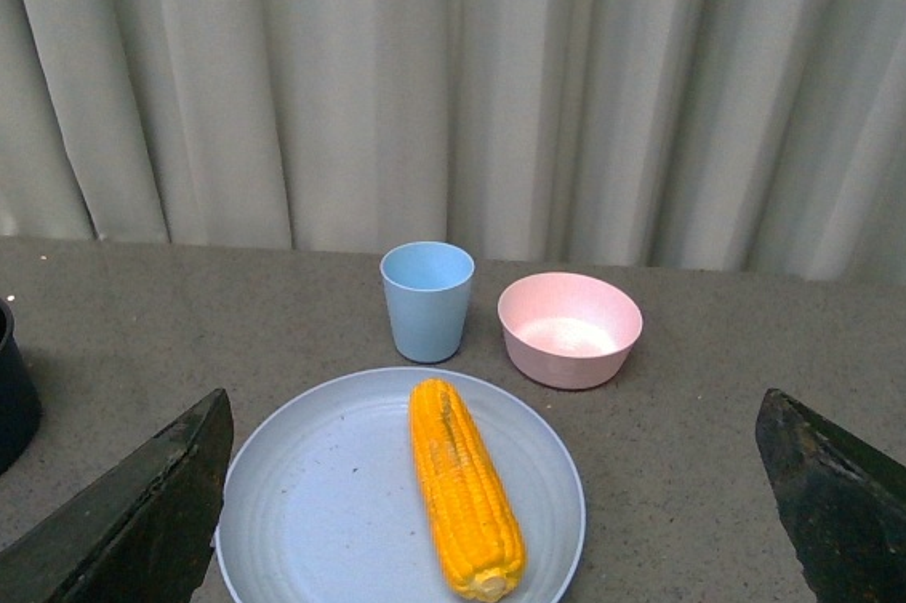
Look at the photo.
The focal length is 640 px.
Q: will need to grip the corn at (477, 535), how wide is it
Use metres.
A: 0.047 m.
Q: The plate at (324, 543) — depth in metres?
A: 0.394 m.
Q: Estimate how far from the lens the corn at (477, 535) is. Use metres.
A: 0.346 m.
